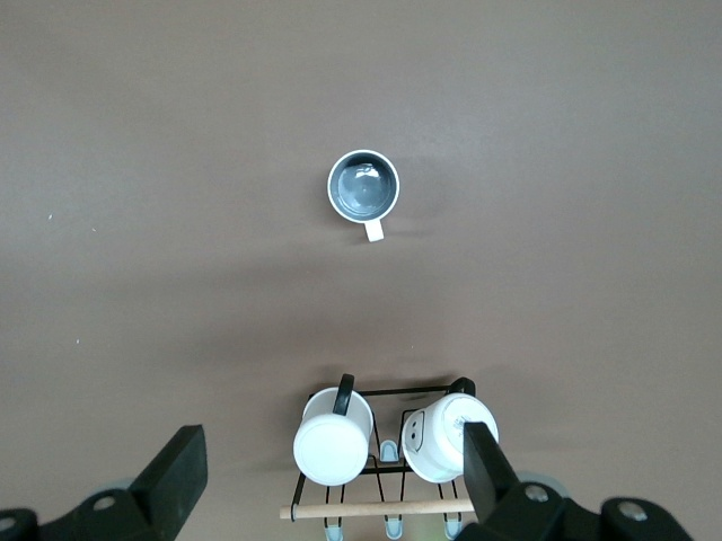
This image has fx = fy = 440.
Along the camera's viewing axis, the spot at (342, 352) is 636 millimeters out.
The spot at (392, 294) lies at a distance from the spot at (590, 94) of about 371 millimeters.
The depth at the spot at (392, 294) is 619 millimeters.
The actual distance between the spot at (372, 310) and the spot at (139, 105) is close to 422 millimeters.
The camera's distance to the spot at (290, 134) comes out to 582 millimeters.
